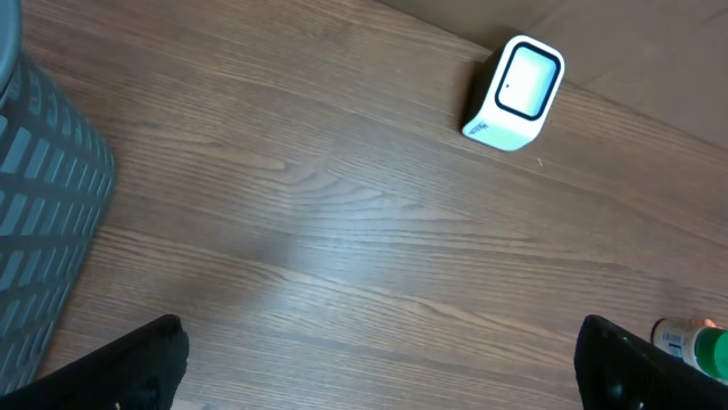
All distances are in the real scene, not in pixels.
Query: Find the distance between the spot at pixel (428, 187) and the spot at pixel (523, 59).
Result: 196 mm
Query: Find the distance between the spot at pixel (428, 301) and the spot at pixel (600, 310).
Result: 282 mm
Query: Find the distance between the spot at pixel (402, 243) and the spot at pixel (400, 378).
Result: 169 mm
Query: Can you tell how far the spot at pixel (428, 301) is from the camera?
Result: 480 mm
